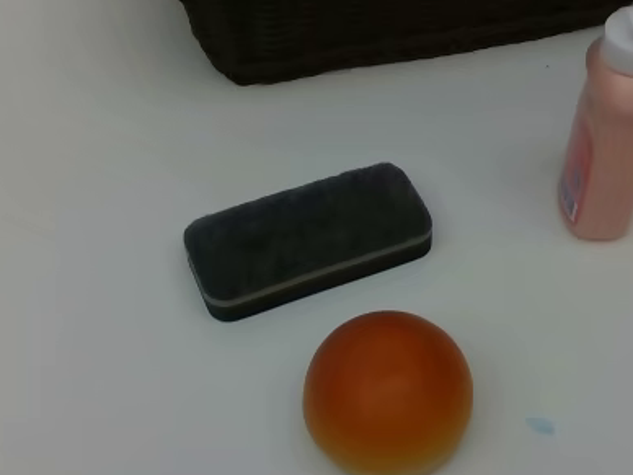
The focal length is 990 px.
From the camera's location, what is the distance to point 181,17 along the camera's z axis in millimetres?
593

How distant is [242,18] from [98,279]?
0.147 m

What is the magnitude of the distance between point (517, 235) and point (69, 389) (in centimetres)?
22.1

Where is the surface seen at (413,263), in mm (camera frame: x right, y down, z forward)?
(46, 12, 470)

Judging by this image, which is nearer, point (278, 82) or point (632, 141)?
point (632, 141)

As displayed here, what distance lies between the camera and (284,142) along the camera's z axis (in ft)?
1.722

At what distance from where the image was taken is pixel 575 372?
0.428m

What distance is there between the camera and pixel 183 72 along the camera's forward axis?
1.842 ft

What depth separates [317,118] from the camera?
1.761ft

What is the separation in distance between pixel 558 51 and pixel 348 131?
138 millimetres

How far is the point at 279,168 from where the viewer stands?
20.18 inches

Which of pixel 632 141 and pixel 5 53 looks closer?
pixel 632 141

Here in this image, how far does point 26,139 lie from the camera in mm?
528

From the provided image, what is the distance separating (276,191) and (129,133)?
0.088m

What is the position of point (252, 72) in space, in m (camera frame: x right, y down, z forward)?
(-0.034, -0.088, 0.538)

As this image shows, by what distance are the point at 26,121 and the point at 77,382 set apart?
0.170 m

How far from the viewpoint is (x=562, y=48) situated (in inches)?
22.49

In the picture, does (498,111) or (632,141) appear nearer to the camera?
(632,141)

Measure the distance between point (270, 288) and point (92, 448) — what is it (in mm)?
101

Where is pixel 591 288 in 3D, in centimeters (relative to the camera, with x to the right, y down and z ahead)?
(12.9, 2.4, 45.9)

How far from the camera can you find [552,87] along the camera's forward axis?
1.807 ft
